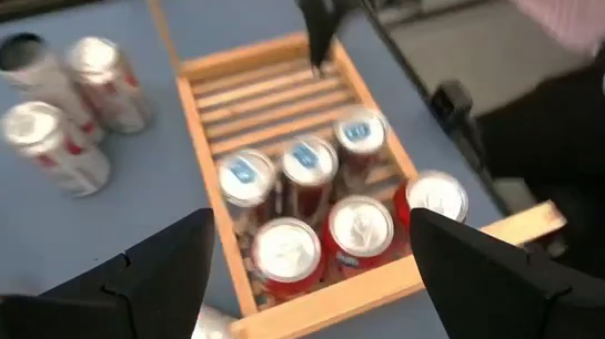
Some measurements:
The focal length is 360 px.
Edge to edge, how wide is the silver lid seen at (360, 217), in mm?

54 millimeters.

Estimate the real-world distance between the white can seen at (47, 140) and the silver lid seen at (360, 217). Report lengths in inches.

12.6 inches.

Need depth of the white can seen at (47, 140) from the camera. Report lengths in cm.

36.4 centimeters.

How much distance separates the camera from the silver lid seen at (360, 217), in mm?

308 millimeters.

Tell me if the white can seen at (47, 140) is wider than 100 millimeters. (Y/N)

N.

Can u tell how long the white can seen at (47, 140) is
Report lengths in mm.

129 millimeters.

